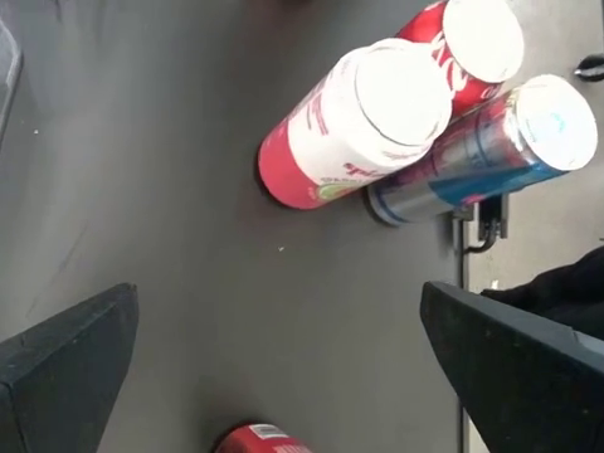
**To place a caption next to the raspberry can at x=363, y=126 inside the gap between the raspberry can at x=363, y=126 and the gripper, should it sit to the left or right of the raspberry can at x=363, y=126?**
Left

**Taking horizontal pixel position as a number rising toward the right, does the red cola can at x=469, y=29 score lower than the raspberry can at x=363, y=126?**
No

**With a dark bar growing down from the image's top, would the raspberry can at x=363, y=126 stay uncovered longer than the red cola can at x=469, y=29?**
Yes

